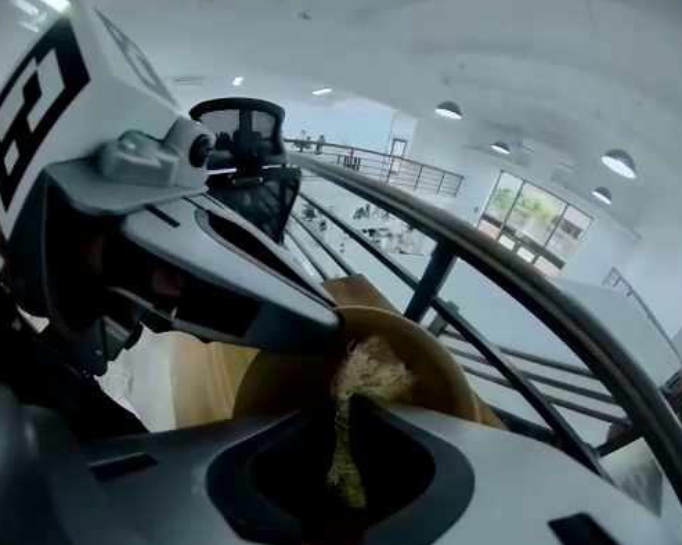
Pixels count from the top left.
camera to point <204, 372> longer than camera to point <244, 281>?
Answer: Yes
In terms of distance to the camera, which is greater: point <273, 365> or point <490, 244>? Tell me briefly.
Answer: The more distant is point <490, 244>.
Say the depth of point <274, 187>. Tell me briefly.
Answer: I'd estimate 26.5 inches.
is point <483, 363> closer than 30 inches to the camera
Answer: No
